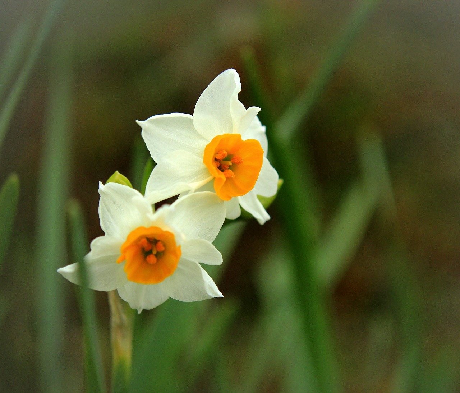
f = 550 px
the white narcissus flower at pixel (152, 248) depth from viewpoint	12.3 centimetres.
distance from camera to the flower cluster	11.7 centimetres.
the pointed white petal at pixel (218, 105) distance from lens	12.1 centimetres.
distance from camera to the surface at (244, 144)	12.6 centimetres.
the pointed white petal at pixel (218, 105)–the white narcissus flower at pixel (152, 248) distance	3.5 centimetres.
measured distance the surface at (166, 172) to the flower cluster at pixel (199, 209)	1.1 centimetres.
